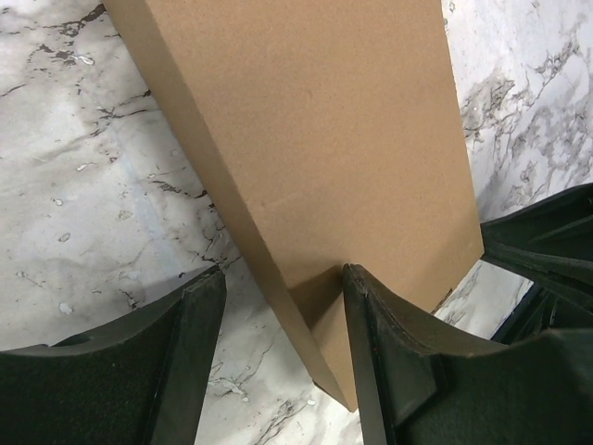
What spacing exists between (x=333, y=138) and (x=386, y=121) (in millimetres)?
32

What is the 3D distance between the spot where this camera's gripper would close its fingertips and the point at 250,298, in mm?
25

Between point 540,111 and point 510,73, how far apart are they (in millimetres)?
70

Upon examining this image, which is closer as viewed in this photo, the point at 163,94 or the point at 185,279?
the point at 163,94

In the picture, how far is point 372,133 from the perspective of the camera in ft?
0.491

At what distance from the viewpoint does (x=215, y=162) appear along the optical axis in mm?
118

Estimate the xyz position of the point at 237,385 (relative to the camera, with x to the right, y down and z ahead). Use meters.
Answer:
(-0.029, 0.072, 0.166)

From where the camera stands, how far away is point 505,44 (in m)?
0.268

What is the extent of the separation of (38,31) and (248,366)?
14.7 centimetres

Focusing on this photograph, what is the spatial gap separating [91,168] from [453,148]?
0.554 feet

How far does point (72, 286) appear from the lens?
0.120 m

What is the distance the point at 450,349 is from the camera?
0.214 ft

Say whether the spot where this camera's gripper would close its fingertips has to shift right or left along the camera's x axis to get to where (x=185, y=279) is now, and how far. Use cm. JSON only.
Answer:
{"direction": "left", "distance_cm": 3.8}

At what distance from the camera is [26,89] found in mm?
105

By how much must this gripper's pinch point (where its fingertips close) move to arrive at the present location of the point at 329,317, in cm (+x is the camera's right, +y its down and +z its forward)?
(1.9, 1.9, 0.1)

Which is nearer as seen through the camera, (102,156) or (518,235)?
(102,156)

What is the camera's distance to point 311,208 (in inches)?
5.33

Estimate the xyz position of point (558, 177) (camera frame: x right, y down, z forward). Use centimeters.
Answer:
(26.9, -5.2, 37.4)

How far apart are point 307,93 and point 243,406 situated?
0.141 meters

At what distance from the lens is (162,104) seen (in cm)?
12.4

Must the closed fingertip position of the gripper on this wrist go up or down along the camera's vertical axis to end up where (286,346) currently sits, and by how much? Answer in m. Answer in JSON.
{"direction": "down", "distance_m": 0.040}

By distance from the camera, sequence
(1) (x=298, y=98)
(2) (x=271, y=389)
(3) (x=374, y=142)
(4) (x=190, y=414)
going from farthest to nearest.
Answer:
(2) (x=271, y=389)
(3) (x=374, y=142)
(1) (x=298, y=98)
(4) (x=190, y=414)

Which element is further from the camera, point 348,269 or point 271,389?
point 271,389

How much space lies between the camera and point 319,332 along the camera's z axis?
14.8 centimetres

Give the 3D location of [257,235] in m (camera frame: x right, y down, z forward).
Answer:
(-0.015, 0.003, 0.127)

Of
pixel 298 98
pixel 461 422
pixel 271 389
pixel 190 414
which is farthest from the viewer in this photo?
pixel 271 389

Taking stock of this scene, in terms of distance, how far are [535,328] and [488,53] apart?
10.89 inches
